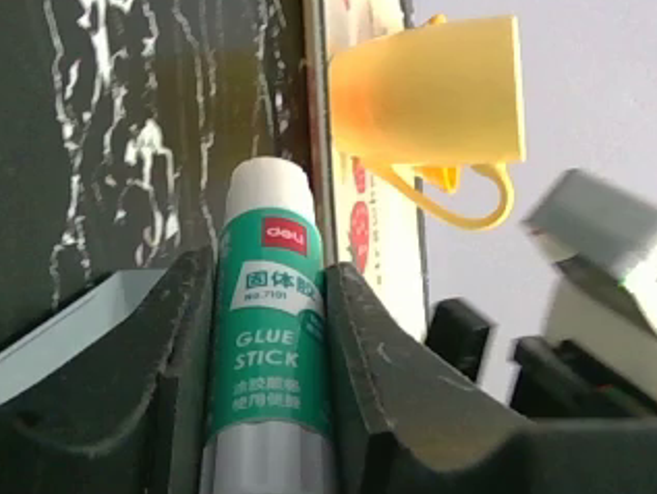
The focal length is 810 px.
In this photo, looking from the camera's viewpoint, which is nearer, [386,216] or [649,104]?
[386,216]

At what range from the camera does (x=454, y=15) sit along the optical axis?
0.848 m

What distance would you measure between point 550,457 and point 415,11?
0.861 meters

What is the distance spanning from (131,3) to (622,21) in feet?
2.266

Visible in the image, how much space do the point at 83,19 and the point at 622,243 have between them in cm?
15.7

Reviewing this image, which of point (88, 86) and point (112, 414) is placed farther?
point (88, 86)

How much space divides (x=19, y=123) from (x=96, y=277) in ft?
0.165

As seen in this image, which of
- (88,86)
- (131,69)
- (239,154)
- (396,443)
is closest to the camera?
(396,443)

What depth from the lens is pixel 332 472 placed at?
0.104 m

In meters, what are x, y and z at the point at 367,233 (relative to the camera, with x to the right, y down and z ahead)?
(0.025, -0.010, 0.539)

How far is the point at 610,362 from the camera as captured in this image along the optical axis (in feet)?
0.846

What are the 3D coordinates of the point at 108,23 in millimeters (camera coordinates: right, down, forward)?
(-64, -64, 226)

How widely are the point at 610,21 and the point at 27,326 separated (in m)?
0.761

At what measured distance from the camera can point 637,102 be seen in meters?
0.811

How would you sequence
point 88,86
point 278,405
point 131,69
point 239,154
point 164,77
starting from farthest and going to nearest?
1. point 239,154
2. point 164,77
3. point 131,69
4. point 88,86
5. point 278,405

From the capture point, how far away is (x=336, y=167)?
1.503ft

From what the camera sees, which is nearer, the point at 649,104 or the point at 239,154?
the point at 239,154

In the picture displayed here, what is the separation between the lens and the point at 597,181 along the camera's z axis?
9.22 inches

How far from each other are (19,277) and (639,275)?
0.512ft

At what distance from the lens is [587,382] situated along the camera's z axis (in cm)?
26.6

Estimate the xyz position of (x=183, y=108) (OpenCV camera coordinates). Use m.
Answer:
(-0.050, -0.048, 0.273)

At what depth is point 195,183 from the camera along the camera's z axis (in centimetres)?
28.4

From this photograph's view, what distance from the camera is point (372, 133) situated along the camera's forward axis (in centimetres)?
44.2
